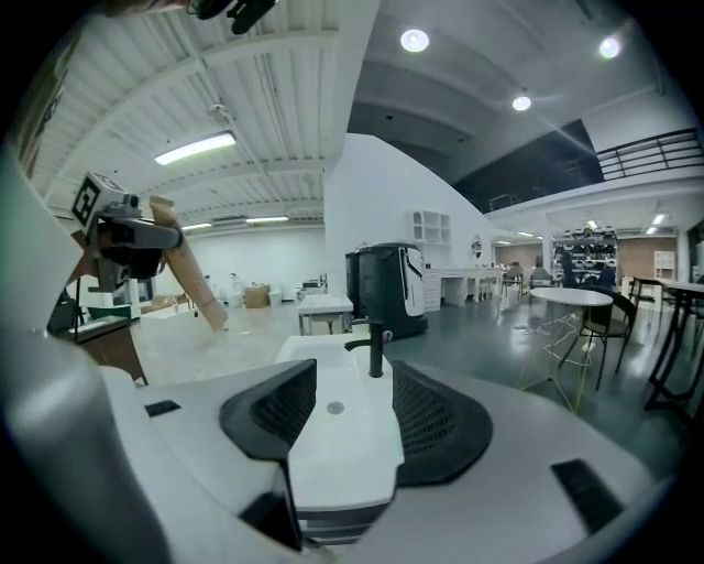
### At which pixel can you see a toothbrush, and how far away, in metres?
Not in frame.

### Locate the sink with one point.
(330,380)

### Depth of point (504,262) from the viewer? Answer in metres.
7.72

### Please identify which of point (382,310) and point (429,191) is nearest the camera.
point (382,310)

